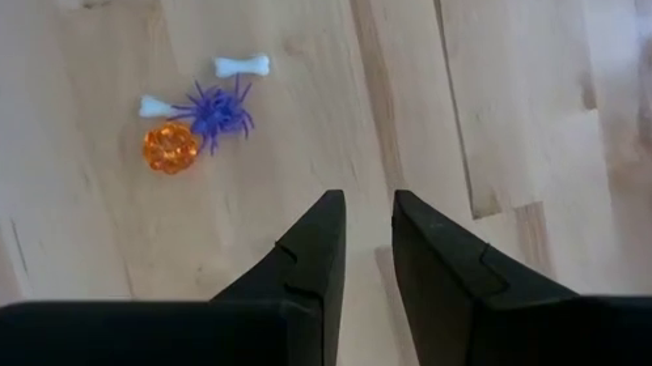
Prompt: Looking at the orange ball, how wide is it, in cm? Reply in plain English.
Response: From the image, the width of the orange ball is estimated at 2.3 centimeters.

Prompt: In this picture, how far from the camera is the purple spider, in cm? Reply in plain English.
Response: The purple spider has a depth from the camera of 19.4 centimeters.

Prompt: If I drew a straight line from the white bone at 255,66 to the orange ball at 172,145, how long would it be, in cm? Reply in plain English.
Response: The white bone at 255,66 and the orange ball at 172,145 sit about 5.3 centimeters from each other.

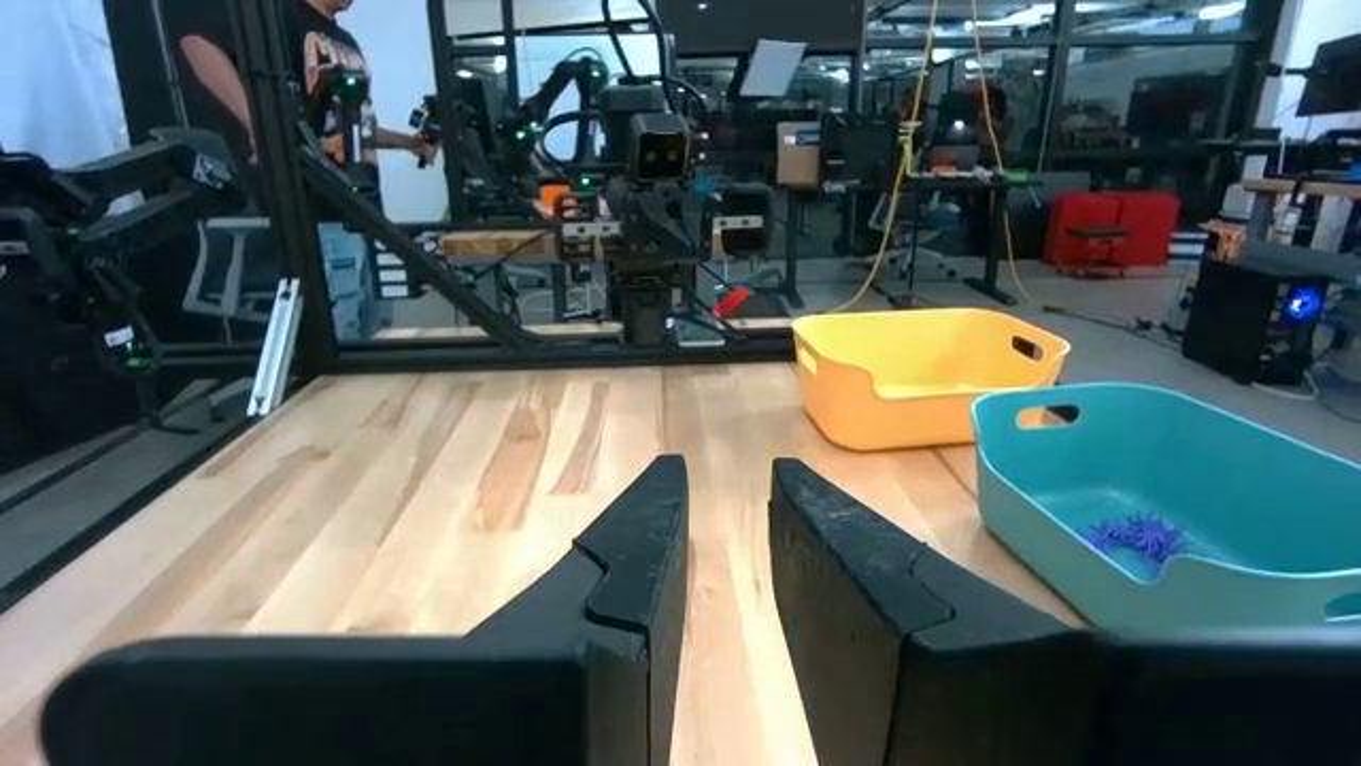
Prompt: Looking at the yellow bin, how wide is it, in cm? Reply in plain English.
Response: From the image, the width of the yellow bin is estimated at 20.5 centimeters.

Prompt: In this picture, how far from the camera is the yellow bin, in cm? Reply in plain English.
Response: The yellow bin has a depth from the camera of 65.5 centimeters.

